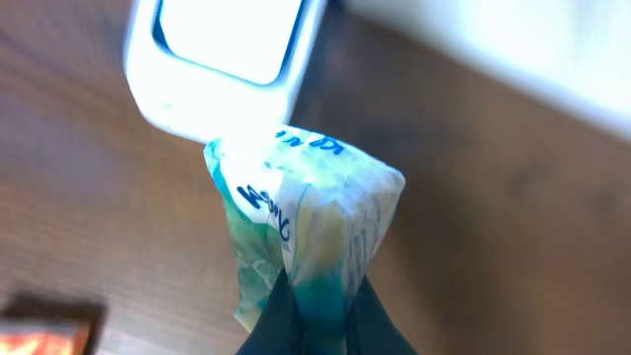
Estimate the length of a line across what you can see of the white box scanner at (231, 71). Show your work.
True size: about 9.3 cm
Opposite edges: (125, 71), (304, 71)
Apparent size = 304 - 125 = 179 px
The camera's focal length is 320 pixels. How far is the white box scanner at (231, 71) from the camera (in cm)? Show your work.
Distance = focal length * true size / apparent size = 320 * 9.3 / 179 = 16.6 cm
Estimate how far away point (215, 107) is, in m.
0.17
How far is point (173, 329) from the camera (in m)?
0.20
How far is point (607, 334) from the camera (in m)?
0.27
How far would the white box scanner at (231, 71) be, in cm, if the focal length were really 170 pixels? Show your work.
Distance = focal length * true size / apparent size = 170 * 9.3 / 179 = 8.8 cm
